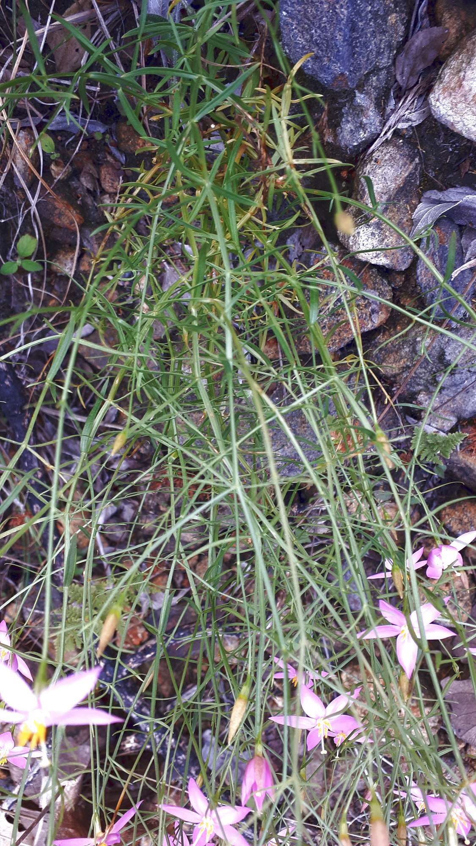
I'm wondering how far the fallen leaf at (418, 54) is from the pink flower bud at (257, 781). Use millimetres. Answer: 264 millimetres.
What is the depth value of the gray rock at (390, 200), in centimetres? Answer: 26.7 centimetres.
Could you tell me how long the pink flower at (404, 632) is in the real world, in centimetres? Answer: 3.0 centimetres.
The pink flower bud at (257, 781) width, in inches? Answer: 0.3 inches.
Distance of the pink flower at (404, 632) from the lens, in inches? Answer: 7.9 inches.
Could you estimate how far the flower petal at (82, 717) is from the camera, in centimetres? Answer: 14.5 centimetres.
